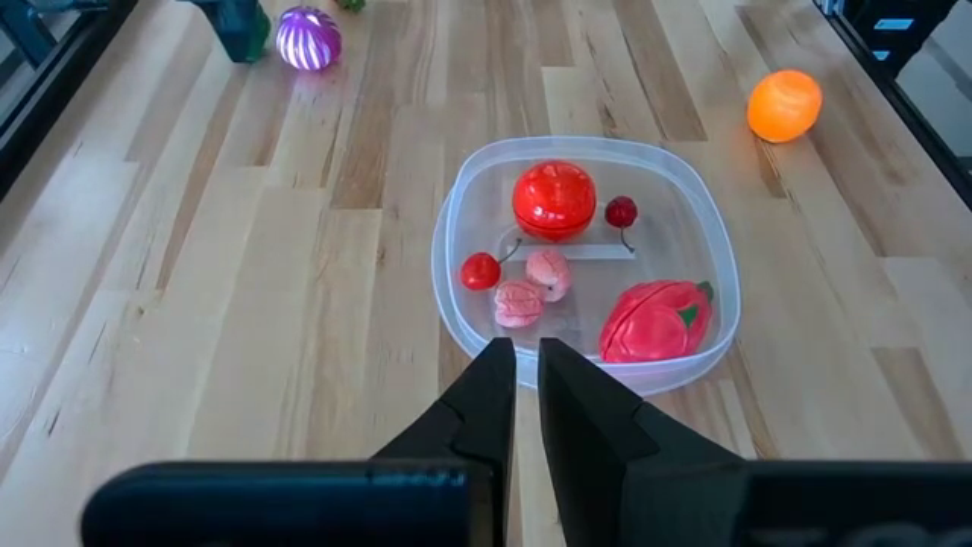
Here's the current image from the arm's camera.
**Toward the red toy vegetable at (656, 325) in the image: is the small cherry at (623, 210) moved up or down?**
Down

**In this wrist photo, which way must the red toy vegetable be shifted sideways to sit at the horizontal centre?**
Left

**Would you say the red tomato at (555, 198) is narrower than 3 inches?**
Yep

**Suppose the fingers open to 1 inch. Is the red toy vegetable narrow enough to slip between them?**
Nope

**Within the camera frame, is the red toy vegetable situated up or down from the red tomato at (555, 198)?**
Down

